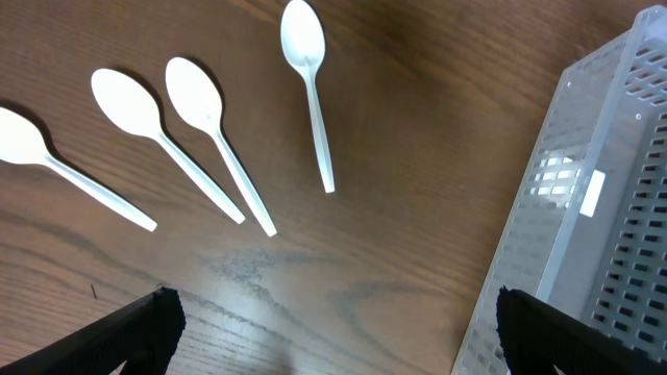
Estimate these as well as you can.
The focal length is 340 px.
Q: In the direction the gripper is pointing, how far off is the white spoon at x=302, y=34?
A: Projected onto the approach axis, the distance from the fingertips to the white spoon at x=302, y=34 comes to 0.253 m.
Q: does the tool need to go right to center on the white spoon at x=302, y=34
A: no
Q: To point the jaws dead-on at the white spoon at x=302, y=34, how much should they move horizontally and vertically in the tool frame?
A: The in-plane displacement from the gripper axis to the white spoon at x=302, y=34 amounts to 0.029 m left and 0.063 m up.
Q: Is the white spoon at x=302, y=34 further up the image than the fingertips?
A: Yes.
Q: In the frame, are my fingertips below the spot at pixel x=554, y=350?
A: No.
